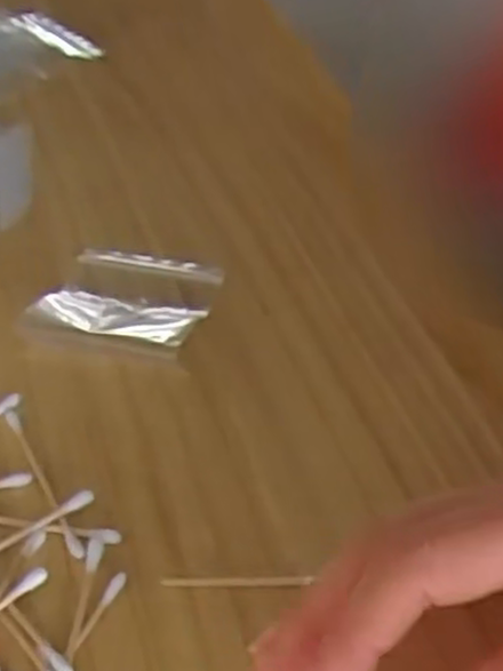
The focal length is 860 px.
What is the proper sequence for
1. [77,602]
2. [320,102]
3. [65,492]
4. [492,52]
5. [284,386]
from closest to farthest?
1. [77,602]
2. [65,492]
3. [284,386]
4. [320,102]
5. [492,52]

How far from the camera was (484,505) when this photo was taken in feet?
0.704

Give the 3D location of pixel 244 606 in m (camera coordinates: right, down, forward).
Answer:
(-0.002, 0.086, 0.267)

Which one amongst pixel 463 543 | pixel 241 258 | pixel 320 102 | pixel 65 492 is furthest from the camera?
pixel 320 102

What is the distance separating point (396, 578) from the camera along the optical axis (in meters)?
0.204

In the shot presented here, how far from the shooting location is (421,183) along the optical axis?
52.23 inches

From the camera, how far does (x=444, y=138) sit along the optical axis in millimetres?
1279

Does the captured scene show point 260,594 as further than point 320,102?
No

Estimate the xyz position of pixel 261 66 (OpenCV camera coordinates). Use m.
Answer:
(0.005, -0.144, 0.472)

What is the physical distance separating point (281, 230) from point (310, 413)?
101mm

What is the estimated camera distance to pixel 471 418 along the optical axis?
12.34 inches

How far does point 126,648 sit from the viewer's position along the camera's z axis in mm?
257

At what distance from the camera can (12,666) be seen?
0.825ft

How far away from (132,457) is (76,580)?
0.051m

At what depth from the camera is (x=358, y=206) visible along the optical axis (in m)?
1.316

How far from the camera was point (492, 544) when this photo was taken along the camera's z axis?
0.204 m

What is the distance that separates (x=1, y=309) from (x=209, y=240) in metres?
0.096

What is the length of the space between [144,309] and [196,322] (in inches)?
0.90

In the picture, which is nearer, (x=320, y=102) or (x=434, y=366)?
(x=434, y=366)

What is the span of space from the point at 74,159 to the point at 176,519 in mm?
215

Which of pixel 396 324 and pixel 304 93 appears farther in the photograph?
pixel 304 93

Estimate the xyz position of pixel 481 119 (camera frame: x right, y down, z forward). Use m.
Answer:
(0.325, -0.305, 1.265)

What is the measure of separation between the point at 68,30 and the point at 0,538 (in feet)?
1.105
